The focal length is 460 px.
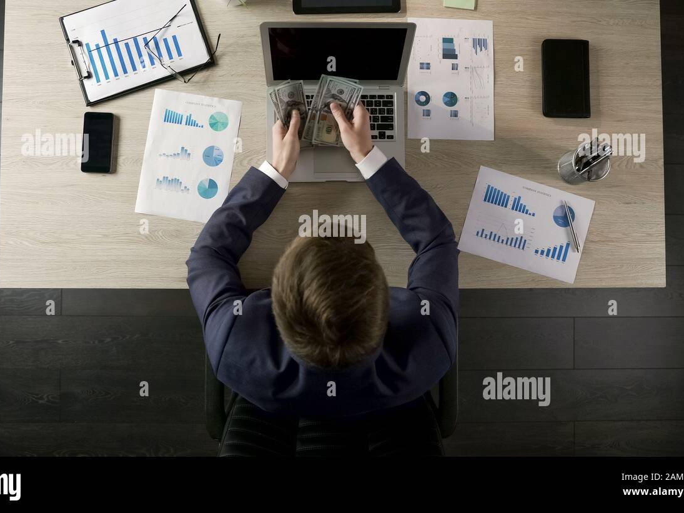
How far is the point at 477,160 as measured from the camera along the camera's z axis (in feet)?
3.93

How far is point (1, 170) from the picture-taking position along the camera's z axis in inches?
43.7

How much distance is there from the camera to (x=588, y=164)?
3.73 feet

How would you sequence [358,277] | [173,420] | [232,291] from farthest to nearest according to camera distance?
1. [173,420]
2. [232,291]
3. [358,277]

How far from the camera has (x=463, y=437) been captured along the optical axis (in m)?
1.73

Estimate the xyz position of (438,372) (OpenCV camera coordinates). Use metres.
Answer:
(0.21, 0.26, 1.01)

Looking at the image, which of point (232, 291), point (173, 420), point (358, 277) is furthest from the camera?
point (173, 420)

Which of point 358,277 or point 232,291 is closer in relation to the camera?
point 358,277

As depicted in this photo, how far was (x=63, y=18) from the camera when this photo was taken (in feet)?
3.79

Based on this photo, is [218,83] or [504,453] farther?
[504,453]

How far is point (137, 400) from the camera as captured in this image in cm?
168

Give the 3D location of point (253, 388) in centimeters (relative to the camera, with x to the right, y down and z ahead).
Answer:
(-19, 28, 97)

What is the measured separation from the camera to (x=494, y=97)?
47.8 inches

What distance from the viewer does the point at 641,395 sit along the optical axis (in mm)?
1810

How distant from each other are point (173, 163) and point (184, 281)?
304 mm

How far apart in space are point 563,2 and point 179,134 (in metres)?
1.07

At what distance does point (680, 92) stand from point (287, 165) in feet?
5.65

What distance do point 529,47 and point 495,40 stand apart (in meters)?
0.09

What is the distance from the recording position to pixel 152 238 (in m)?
1.15

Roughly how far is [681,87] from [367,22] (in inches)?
61.4

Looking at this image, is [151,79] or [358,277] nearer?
[358,277]

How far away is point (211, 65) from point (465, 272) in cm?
85

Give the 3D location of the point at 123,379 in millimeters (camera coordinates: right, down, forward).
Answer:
(-816, 460, 1688)
